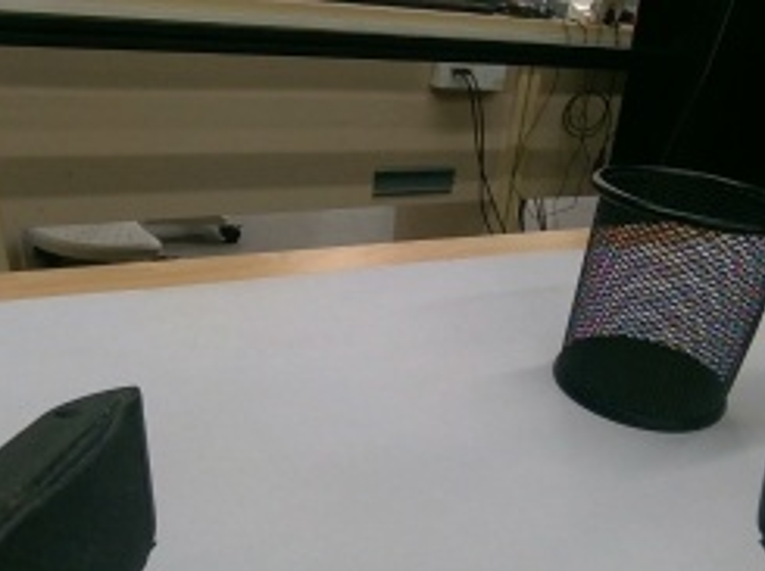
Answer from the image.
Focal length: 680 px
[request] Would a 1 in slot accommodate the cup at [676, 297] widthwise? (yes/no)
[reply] No
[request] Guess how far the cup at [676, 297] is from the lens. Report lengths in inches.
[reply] The cup at [676, 297] sits about 10.8 in away.
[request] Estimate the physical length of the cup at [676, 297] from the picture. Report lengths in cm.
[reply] It comes to about 12.3 cm.
